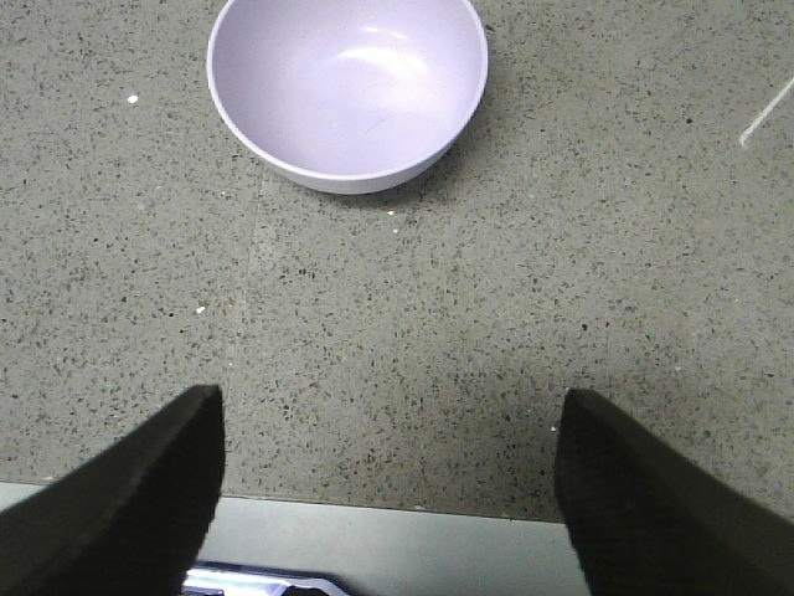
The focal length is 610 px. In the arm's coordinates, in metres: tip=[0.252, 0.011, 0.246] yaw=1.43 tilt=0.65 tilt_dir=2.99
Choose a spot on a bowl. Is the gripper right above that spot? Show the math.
Bowl: pixel (349, 93)
Going straight down, the gripper lands at: (382, 444)
Offset right in the image ≈ -0.022 m
Offset up in the image ≈ 0.189 m
Image right, in the arm's axes = (cos(yaw), sin(yaw)) = (cos(1.43), sin(1.43)) = (0.140, 0.990)
Image up, in the arm's axes = (-sin(yaw), cos(yaw)) = (-0.990, 0.140)
Move = offset right · image right + offset up · image up = -0.022 · (0.140, 0.990) + 0.189 · (-0.990, 0.140) = (-0.190, 0.005) m
Goal = tip + move = (0.252, 0.011) + (-0.190, 0.005) = (0.062, 0.016) m
Length of the move = √((-0.190)² + 0.005²) = 0.190 m
Lined up (within 0.02 m)? 0.190 ≥ 0.02, so no
